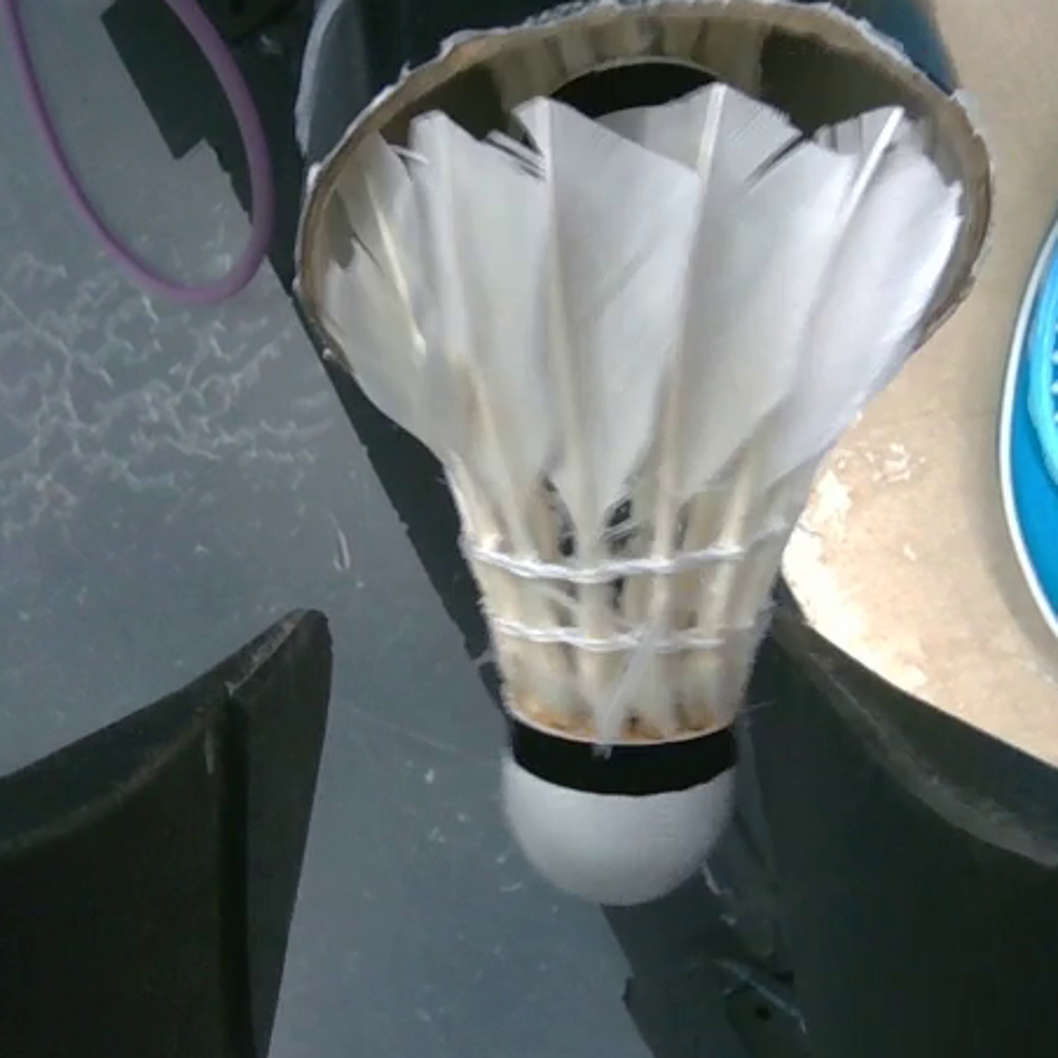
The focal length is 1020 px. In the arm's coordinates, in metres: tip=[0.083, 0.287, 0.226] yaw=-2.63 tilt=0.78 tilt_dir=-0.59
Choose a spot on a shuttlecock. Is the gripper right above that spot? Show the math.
Shuttlecock: at (628, 291)
Where the gripper would land: (795, 441)
Gap right in the image ~ 0.029 m (measured in the arm's xy plane; from this camera angle, the point appears left of the landing spot)
Gap up in the image ~ 0.047 m
Image right, in the arm's axes = (cos(yaw), sin(yaw)) = (cos(-2.63), sin(-2.63)) = (-0.872, -0.490)
Image up, in the arm's axes = (-sin(yaw), cos(yaw)) = (0.490, -0.872)
Move = gap right * image right + gap up * image up = 0.029 * (-0.872, -0.490) + 0.047 * (0.490, -0.872) = (-0.002, -0.055) m
Target = tip + move = (0.083, 0.287) + (-0.002, -0.055) = (0.081, 0.232) m
Length of the move = sqrt((-0.002)**2 + (-0.055)**2) = 0.055 m
Lined up (within 0.02 m)? 0.055 >= 0.02, so no
